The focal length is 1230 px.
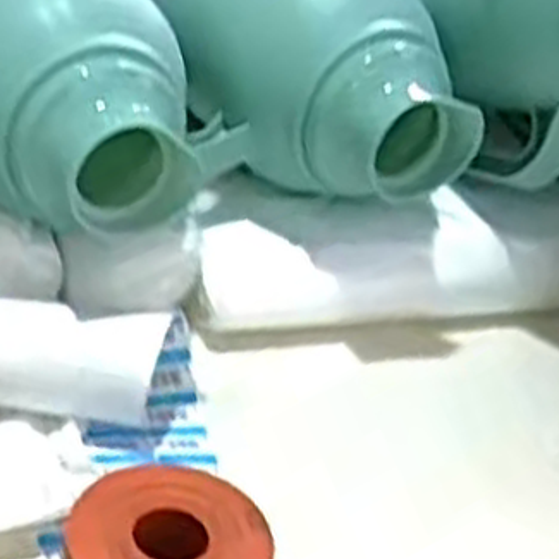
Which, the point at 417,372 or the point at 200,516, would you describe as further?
the point at 417,372

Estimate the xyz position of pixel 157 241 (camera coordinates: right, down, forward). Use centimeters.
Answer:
(-7.6, -2.3, 76.0)

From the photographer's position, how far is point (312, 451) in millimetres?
707

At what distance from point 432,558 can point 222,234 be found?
247mm

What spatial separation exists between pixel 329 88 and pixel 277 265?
0.114 m

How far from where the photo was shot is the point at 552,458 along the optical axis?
0.752 m

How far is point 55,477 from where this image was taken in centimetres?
63.5

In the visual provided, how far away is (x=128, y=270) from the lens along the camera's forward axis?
761 mm

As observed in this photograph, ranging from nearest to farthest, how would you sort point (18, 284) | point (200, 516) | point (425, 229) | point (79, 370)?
point (200, 516), point (79, 370), point (18, 284), point (425, 229)

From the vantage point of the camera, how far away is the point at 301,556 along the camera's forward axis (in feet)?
2.094

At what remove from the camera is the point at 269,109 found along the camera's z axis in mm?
775

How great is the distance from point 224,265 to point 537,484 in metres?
0.230

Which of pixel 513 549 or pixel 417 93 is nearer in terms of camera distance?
pixel 513 549

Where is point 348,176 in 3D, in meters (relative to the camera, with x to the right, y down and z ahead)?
(0.041, -0.062, 0.752)

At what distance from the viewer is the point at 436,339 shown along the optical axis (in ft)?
2.710

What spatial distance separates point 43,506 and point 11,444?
0.177ft

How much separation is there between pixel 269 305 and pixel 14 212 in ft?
0.556

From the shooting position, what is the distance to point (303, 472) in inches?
27.13

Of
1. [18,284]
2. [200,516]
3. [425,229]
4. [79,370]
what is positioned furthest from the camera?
[425,229]

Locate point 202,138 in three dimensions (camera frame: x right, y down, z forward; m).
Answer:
(-0.050, -0.091, 0.803)

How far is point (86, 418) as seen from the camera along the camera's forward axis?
0.677m

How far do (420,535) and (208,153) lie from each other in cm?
28.5

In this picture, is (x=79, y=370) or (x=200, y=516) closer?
(x=200, y=516)
